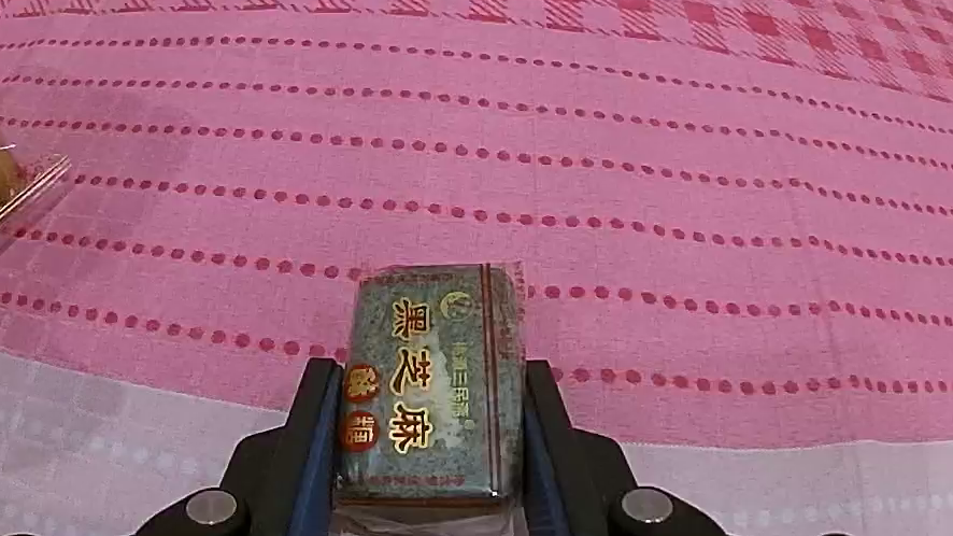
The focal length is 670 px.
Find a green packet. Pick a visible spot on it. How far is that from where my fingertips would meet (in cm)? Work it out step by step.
Where the fingertips would meet: at (432, 396), depth ≈ 12.9 cm
Green packet: at (427, 466), depth ≈ 10.1 cm
Ahead = object depth − fingertip depth = 10.1 − 12.9 = -2.8 cm
Right of the fingertips ≈ -0.1 cm
Down from the fingertips ≈ 0.4 cm
Distance = √(ahead² + right² + down²) = √((-2.8)² + (-0.1)² + 0.4²) = 2.8 cm
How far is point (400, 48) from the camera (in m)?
0.20
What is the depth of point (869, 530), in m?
0.10
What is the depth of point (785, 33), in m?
0.21
